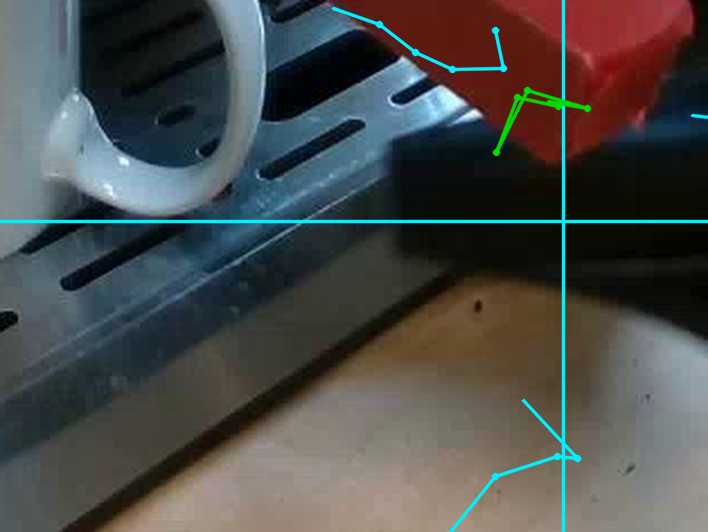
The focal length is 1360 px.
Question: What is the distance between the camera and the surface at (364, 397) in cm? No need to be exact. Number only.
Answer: 36

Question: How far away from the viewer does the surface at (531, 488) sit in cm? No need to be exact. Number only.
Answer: 35

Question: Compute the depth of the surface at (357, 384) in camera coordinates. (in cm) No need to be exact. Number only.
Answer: 37

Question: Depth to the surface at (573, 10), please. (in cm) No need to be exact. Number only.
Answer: 15

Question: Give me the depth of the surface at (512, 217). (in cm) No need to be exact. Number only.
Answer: 23

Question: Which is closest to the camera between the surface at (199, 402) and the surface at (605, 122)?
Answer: surface at (605, 122)

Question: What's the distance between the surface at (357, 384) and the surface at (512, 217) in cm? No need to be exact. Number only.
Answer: 14

